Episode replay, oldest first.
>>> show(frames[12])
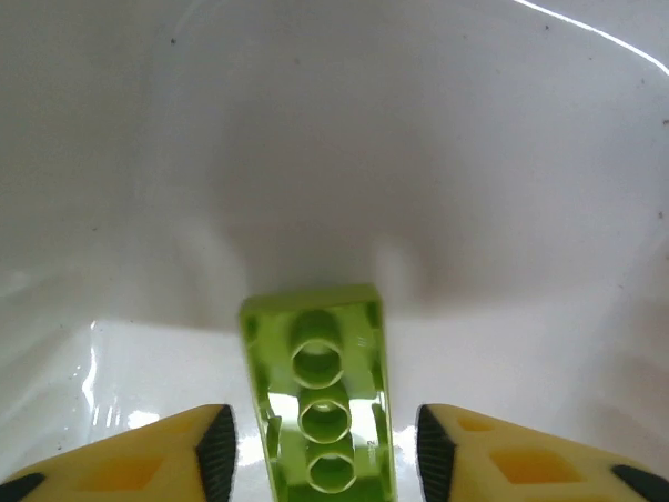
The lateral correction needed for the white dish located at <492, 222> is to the right.
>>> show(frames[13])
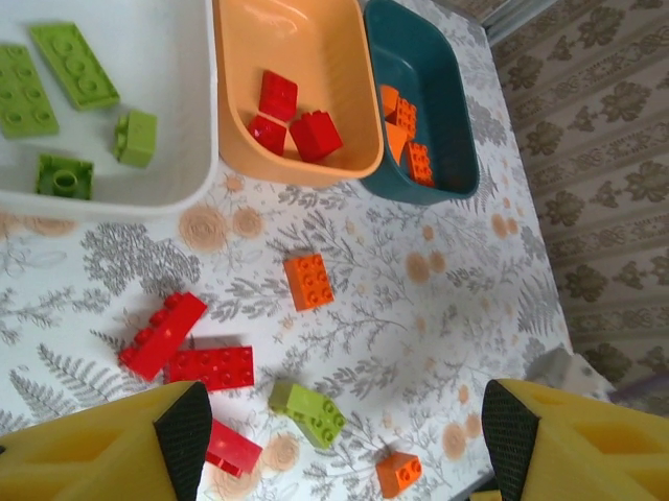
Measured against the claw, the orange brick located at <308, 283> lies left.
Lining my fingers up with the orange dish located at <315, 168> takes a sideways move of 2.2 centimetres left.
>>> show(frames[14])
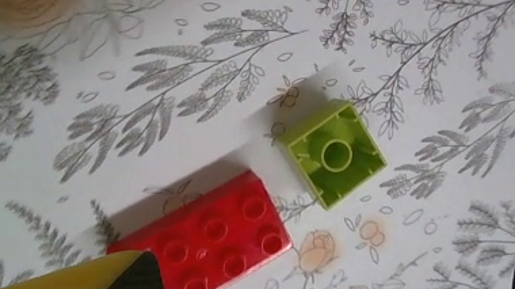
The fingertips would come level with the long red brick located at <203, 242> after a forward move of 8.1 centimetres.
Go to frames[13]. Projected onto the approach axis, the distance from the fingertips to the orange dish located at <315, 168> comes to 27.1 centimetres.
